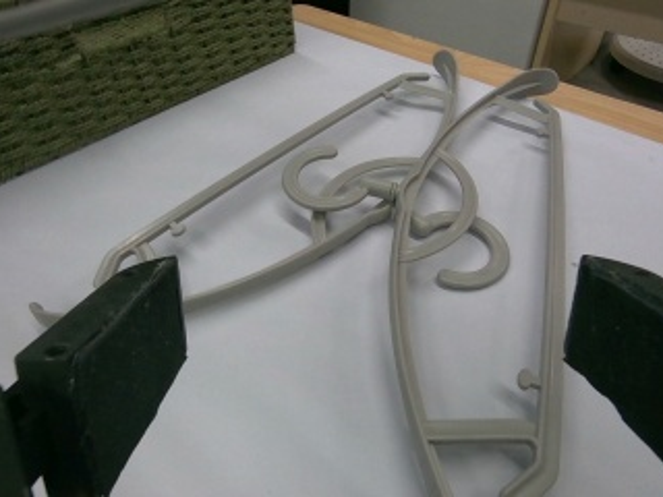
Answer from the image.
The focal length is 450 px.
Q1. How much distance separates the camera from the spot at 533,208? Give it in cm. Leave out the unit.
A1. 31.6

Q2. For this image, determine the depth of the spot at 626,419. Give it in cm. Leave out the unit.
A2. 8.2

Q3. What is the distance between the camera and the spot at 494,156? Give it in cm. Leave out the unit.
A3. 36.0

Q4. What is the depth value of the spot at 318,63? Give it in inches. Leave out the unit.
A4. 19.5

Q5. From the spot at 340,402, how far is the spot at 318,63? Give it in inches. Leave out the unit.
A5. 15.4

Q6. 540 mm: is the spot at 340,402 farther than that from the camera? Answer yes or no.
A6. No.

